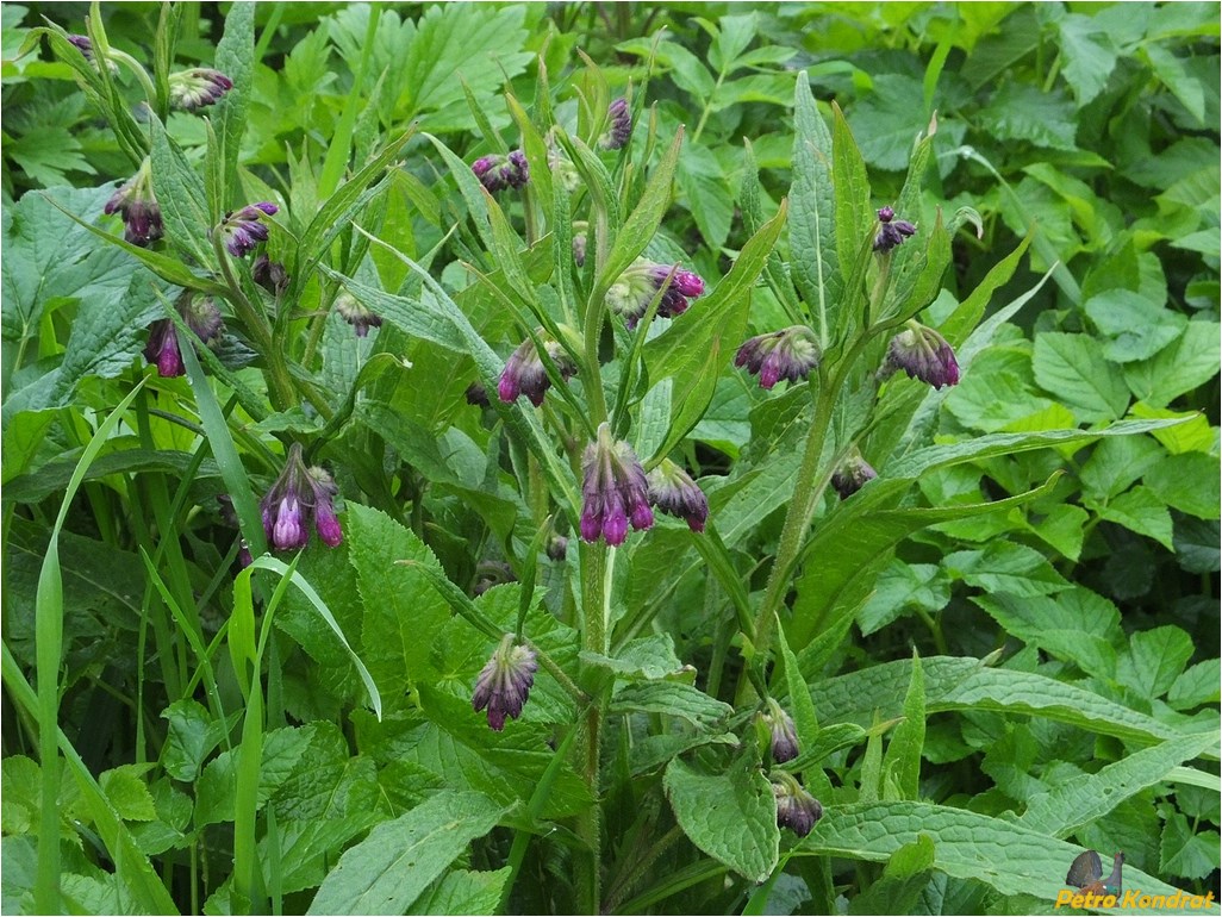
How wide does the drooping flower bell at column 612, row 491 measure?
Maybe 2.0 centimetres.

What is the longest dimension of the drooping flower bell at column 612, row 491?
Best guess, 3.8 centimetres.

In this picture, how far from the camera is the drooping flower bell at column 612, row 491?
It's about 63.2 centimetres away.

